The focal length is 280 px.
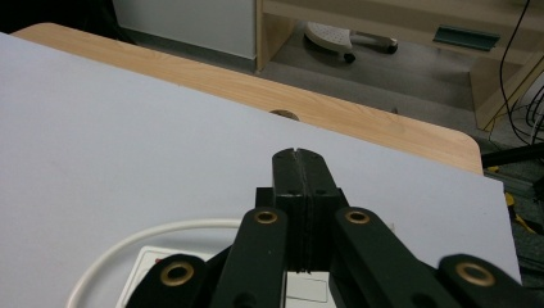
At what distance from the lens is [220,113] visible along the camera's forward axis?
1.153 feet

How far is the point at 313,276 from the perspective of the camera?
193mm

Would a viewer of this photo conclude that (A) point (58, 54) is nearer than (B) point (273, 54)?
Yes

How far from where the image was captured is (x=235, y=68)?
5.122ft

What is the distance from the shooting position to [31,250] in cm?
22.3

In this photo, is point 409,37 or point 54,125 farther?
point 409,37

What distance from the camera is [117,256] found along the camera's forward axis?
0.223 m

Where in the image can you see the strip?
(145, 265)

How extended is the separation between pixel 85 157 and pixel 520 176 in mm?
1522

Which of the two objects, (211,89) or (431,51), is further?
(431,51)

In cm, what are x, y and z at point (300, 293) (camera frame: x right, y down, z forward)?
(2.0, 9.3, 18.5)

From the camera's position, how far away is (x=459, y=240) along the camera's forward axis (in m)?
0.244

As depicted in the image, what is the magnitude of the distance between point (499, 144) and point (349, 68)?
0.872 metres

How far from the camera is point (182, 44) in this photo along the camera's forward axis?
5.364 feet

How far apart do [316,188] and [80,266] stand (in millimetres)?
225

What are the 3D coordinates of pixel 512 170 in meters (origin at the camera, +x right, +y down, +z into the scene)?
(1.036, 0.070, 1.189)

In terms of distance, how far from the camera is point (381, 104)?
148.2cm

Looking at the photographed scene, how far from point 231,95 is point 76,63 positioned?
0.241m
